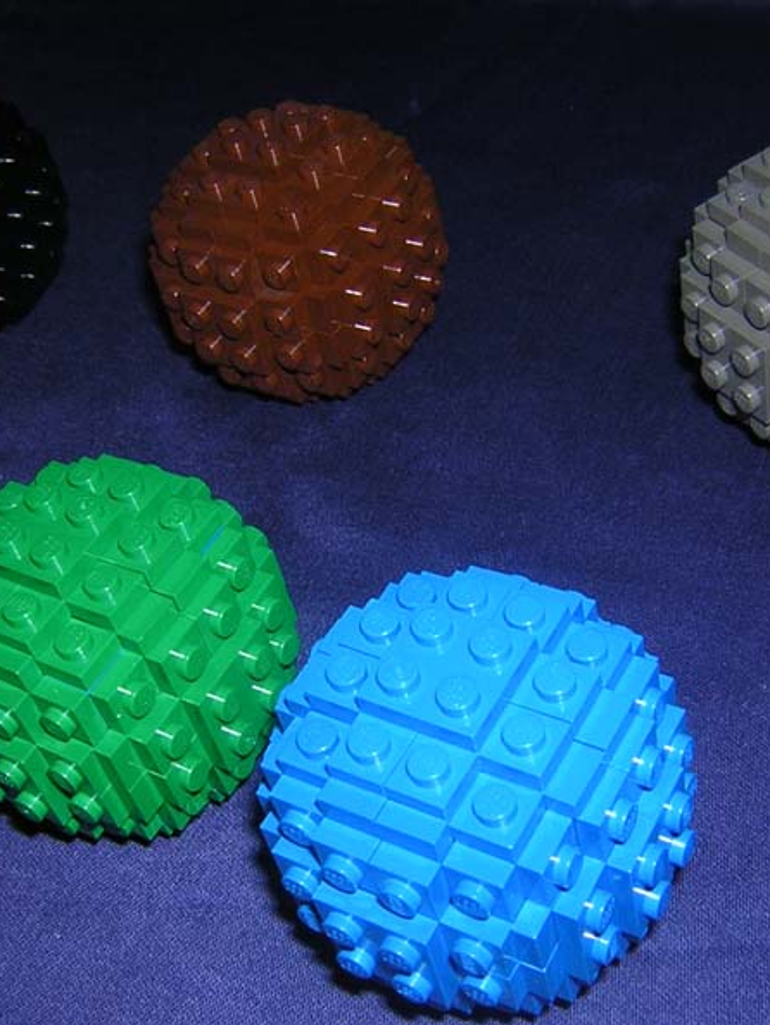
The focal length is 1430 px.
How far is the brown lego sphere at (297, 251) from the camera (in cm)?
27.8
